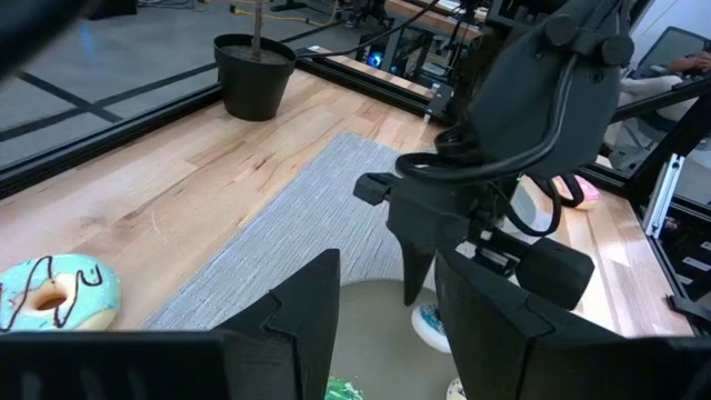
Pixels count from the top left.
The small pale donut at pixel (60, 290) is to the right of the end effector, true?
no
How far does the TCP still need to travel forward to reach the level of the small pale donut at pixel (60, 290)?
5.1 inches
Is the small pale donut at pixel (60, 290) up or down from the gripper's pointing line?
down
